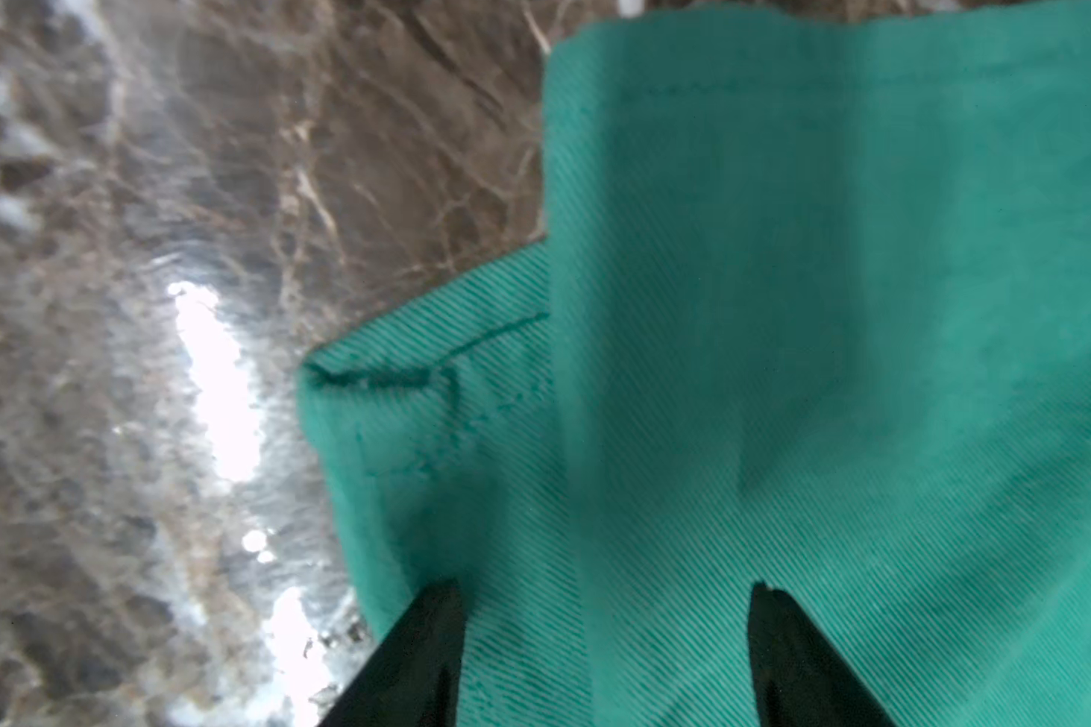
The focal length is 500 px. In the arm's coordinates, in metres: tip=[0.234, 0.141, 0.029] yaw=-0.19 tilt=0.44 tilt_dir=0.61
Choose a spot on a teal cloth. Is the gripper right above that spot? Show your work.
Teal cloth: pixel (899, 348)
Where the gripper would land: (602, 576)
Gap right in the picture ≈ 0.071 m
Gap up in the picture ≈ 0.042 m
Picture right, in the arm's axes = (cos(yaw), sin(yaw)) = (cos(-0.19), sin(-0.19)) = (0.982, -0.189)
Picture up, in the arm's axes = (-sin(yaw), cos(yaw)) = (0.189, 0.982)
Move = gap right × picture right + gap up × picture up = 0.071 × (0.982, -0.189) + 0.042 × (0.189, 0.982) = (0.078, 0.028) m
New position = tip + move = (0.234, 0.141) + (0.078, 0.028) = (0.312, 0.169) m
Distance to move = √(0.078² + 0.028²) = 0.083 m
Lined up (within 0.02 m)? 0.083 ≥ 0.02, so no
